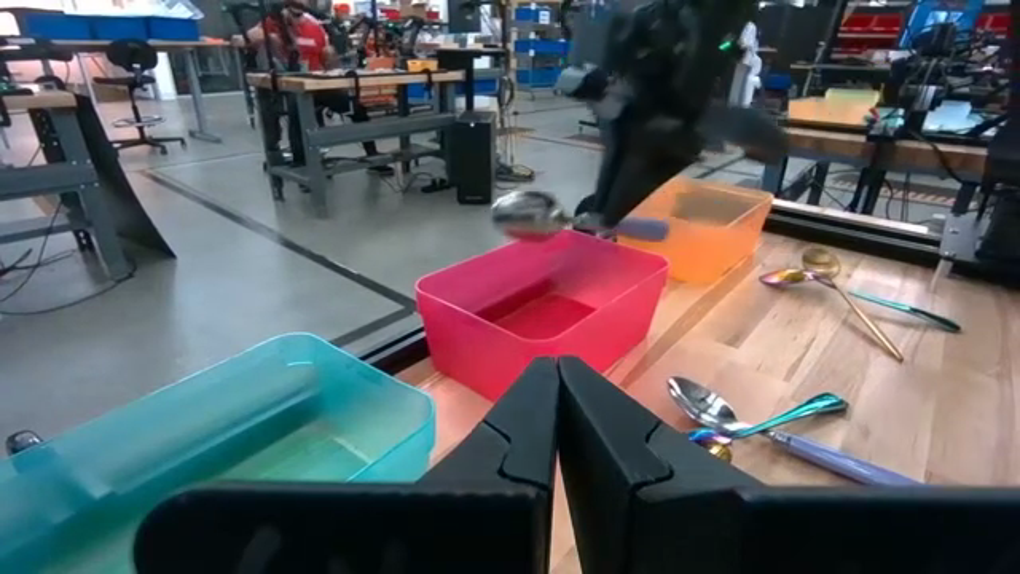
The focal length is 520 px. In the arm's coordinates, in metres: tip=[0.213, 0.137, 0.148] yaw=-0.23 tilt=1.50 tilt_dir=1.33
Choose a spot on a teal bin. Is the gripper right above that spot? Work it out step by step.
Teal bin: at (289, 415)
Where the gripper would land: below the image
Gap right in the image ~ -0.144 m
Gap up in the image ~ 0.162 m
Image right, in the arm's axes = (cos(yaw), sin(yaw)) = (cos(-0.23), sin(-0.23)) = (0.974, -0.228)
Image up, in the arm's axes = (-sin(yaw), cos(yaw)) = (0.228, 0.974)
Move = gap right * image right + gap up * image up = -0.144 * (0.974, -0.228) + 0.162 * (0.228, 0.974) = (-0.103, 0.191) m
Goal = tip + move = (0.213, 0.137) + (-0.103, 0.191) = (0.110, 0.328) m
Length of the move = sqrt((-0.103)**2 + 0.191**2) = 0.217 m
Lined up (within 0.02 m)? 0.217 >= 0.02, so no
